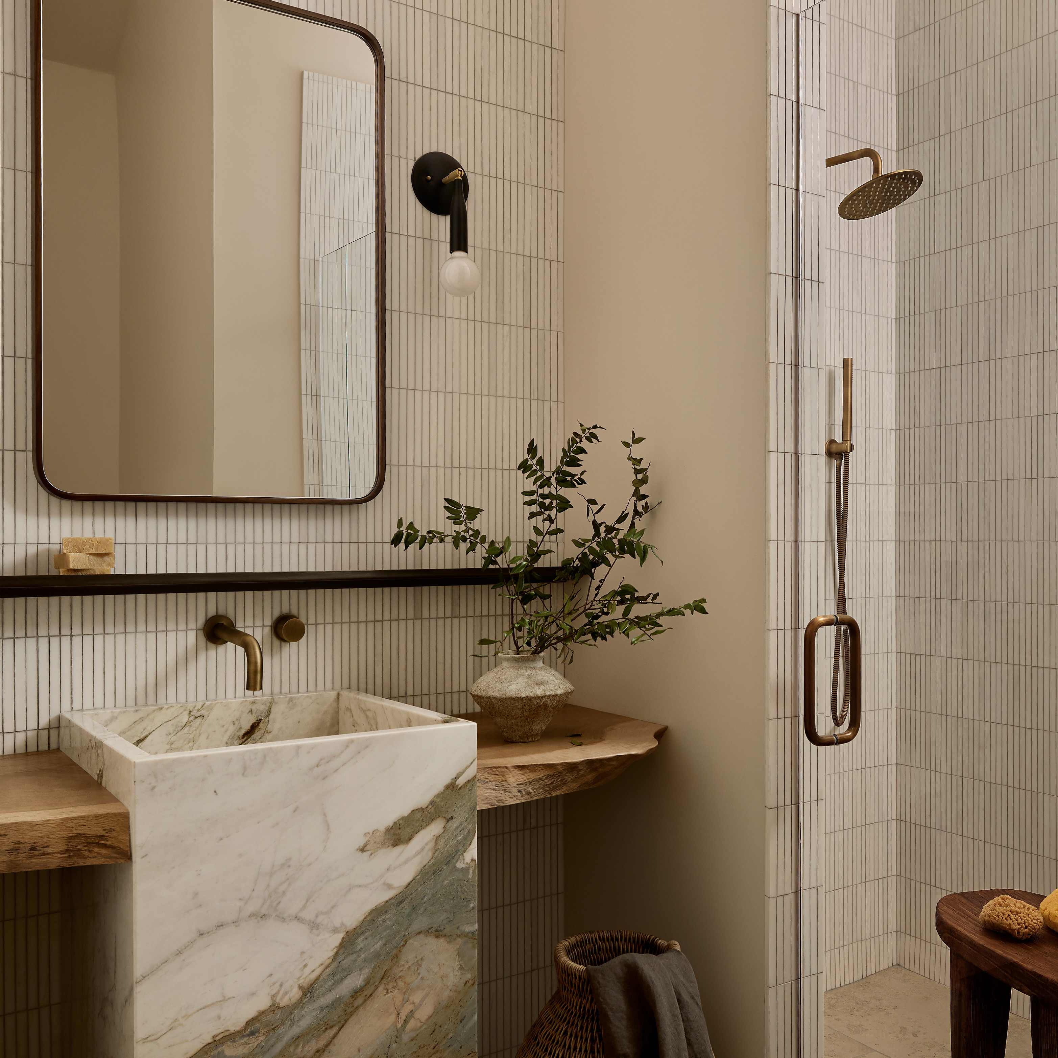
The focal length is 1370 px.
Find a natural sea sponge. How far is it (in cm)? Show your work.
Location: (1011, 917)
Edges: (981, 909), (1042, 926)
Apparent size = √((1042 - 981)² + (926 - 909)²) = 63 px
Physical size ≈ 11.4 cm
Depth = focal length · physical size / apparent size = 1370 · 11.4 / 63 = 247.9 cm
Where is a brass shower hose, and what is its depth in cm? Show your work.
Location: (841, 594)
Edges: (839, 725), (843, 452)
Apparent size = √((843 - 839)² + (725 - 452)²) = 273 px
Physical size ≈ 56.5 cm
Depth = focal length · physical size / apparent size = 1370 · 56.5 / 273 = 283.5 cm
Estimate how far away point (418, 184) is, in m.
3.318
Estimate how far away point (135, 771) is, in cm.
234.7
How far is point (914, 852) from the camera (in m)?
2.678
